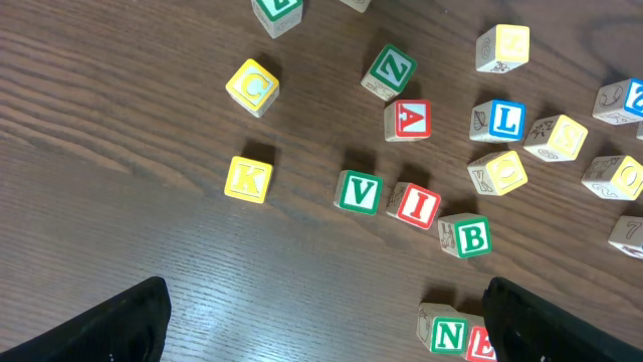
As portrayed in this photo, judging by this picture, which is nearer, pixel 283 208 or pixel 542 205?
pixel 283 208

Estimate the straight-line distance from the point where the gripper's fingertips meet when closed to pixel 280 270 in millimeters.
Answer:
189

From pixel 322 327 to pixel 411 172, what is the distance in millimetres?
155

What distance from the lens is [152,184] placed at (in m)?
0.263

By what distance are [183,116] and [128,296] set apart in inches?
8.44

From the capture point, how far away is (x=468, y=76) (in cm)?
29.4

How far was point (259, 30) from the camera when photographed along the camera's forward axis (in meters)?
0.272

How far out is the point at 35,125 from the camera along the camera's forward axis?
0.828 ft

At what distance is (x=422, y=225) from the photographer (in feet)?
0.852

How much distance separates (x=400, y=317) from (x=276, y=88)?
221 millimetres

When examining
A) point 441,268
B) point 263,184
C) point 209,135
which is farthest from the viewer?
point 441,268

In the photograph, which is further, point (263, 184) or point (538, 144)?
point (538, 144)

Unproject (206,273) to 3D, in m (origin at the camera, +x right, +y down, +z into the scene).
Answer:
(-0.097, 0.075, 0.268)

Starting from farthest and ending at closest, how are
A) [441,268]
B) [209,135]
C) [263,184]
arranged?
1. [441,268]
2. [209,135]
3. [263,184]

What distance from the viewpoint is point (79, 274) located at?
0.257m

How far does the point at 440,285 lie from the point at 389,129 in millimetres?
147

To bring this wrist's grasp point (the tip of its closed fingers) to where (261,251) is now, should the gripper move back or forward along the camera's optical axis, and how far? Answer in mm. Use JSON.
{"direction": "forward", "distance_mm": 178}

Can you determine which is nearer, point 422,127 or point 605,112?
point 422,127

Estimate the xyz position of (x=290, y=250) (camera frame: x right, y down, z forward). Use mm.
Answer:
(-28, 59, 277)

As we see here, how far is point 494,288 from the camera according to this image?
9.1 cm

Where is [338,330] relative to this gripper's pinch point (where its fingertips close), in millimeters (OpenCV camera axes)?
(13, 95, 187)

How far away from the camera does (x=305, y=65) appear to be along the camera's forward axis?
0.909ft

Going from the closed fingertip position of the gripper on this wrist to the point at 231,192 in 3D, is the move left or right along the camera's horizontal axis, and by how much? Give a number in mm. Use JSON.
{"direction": "left", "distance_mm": 67}

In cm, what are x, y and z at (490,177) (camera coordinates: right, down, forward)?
(13.7, -0.3, 26.7)

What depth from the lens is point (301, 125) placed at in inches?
10.90

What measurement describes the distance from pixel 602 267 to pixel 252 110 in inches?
14.07

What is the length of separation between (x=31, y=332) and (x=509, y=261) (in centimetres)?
40.7
